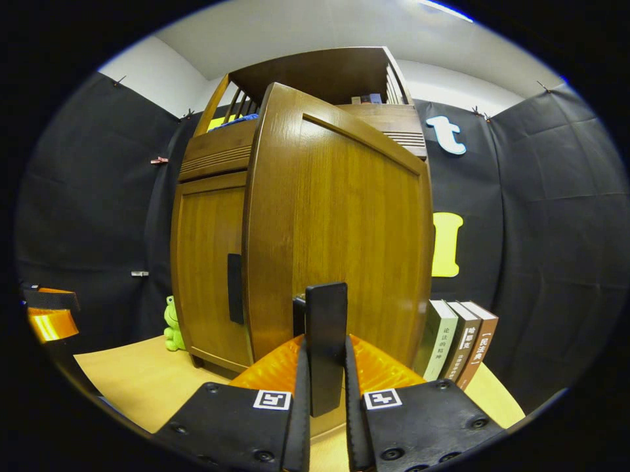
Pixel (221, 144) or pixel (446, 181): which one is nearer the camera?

Pixel (221, 144)

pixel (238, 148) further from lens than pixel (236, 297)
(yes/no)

Yes

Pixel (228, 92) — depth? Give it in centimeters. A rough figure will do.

~102 cm

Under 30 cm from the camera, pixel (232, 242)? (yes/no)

No

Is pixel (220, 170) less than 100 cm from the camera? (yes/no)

Yes

